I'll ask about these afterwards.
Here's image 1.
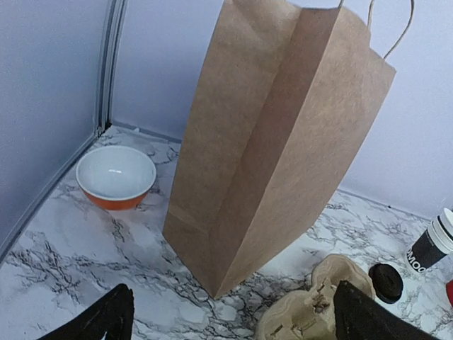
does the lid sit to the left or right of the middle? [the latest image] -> right
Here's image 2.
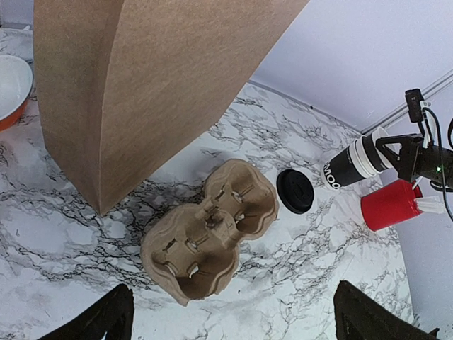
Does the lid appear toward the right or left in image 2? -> right
